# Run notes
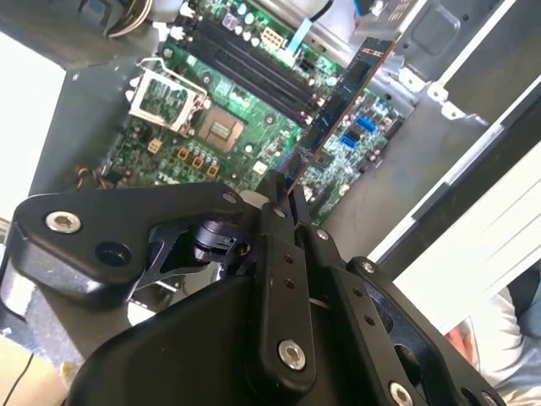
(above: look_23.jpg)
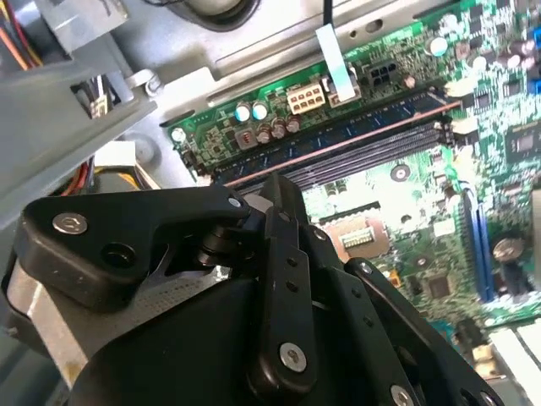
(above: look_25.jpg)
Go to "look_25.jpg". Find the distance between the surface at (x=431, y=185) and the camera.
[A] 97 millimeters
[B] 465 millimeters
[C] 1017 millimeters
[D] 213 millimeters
D

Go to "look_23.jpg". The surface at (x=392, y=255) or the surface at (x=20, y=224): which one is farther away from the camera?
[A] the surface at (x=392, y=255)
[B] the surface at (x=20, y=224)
A

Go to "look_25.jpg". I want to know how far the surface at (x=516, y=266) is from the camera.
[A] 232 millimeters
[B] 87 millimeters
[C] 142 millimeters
A

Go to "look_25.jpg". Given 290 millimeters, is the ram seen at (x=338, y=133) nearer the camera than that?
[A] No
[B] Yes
B

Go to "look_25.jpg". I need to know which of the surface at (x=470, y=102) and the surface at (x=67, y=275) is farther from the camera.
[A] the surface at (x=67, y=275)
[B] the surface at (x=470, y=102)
B

